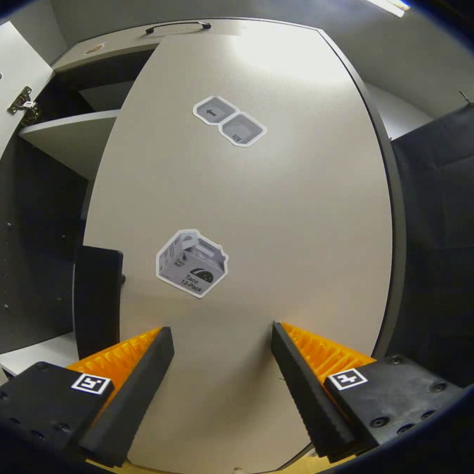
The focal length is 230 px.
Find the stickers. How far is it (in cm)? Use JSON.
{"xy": [191, 263], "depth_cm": 14.4}
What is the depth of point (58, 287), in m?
0.384
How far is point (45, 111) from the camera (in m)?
0.267
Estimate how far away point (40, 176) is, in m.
0.314
